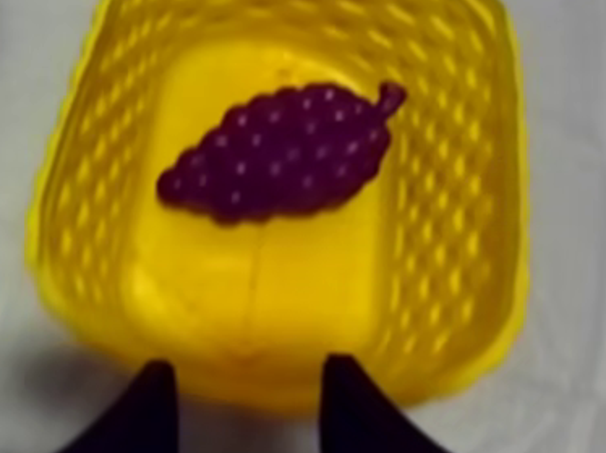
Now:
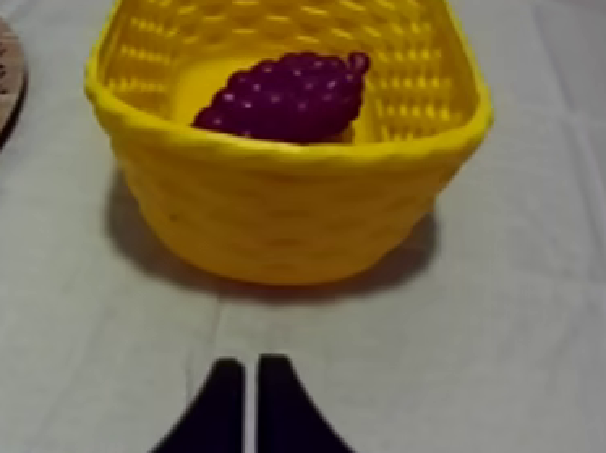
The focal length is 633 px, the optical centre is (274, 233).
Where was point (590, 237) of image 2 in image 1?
[588, 340]
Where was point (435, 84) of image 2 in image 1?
[473, 188]
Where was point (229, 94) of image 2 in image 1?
[222, 137]
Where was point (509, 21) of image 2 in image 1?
[578, 6]
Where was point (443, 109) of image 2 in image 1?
[472, 228]
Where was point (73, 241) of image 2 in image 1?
[30, 302]
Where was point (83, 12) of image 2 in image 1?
out of view
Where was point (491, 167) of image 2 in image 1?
hidden
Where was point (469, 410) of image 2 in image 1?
out of view
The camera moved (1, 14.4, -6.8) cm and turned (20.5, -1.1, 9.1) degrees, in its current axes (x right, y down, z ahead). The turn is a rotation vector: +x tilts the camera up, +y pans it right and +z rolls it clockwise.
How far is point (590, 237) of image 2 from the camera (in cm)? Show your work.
Match in image 1: (588, 340)
Lens distortion: too large to triangulate
Estimated depth ≈ 36.3 cm
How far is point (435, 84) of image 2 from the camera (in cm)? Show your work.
Match in image 1: (473, 188)
Lens distortion: too large to triangulate
Estimated depth ≈ 33.6 cm
